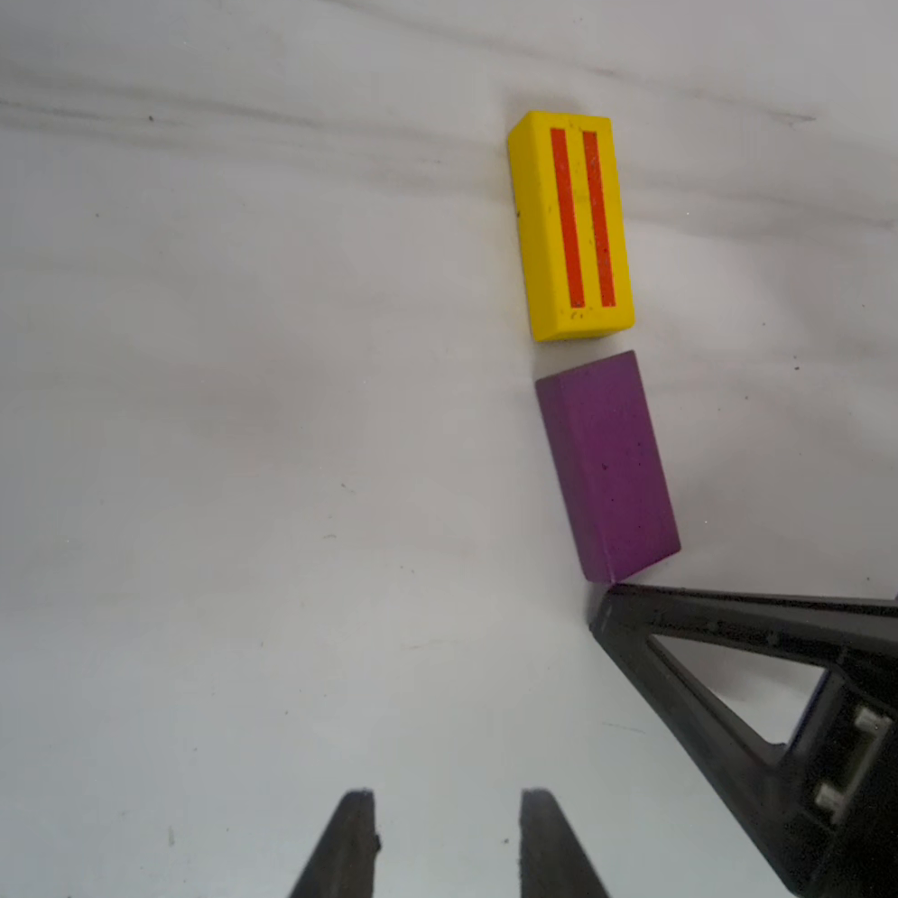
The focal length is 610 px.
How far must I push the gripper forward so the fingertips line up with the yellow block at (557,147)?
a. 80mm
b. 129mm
b
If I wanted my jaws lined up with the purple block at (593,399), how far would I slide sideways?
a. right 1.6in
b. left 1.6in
a
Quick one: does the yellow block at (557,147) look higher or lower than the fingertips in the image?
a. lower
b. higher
b
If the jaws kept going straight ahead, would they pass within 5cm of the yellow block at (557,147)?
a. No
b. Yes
a
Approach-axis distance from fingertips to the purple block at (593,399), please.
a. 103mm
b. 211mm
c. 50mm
a
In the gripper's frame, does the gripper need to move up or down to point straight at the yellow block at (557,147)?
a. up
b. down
a
